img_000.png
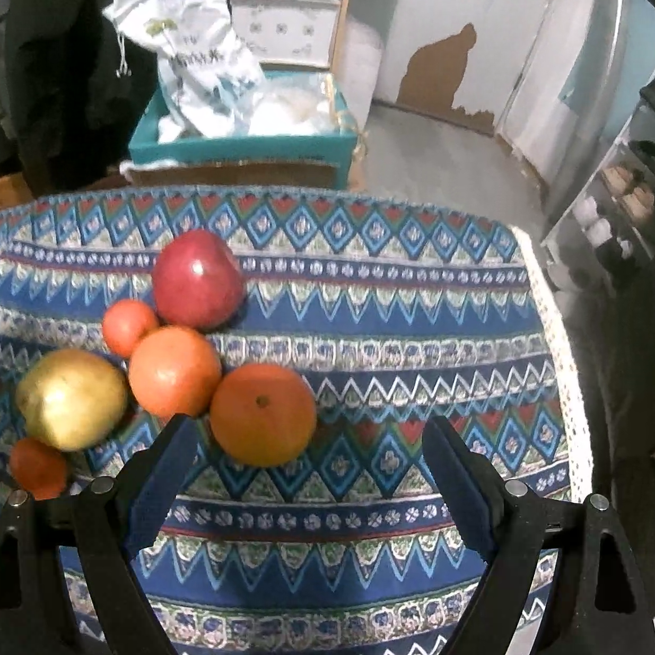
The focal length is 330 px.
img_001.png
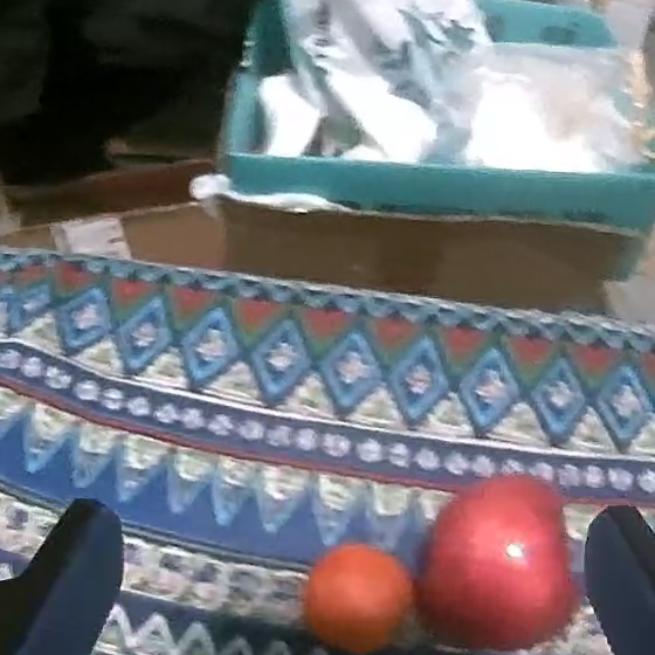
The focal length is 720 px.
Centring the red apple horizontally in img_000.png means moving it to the right.
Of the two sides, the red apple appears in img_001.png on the right.
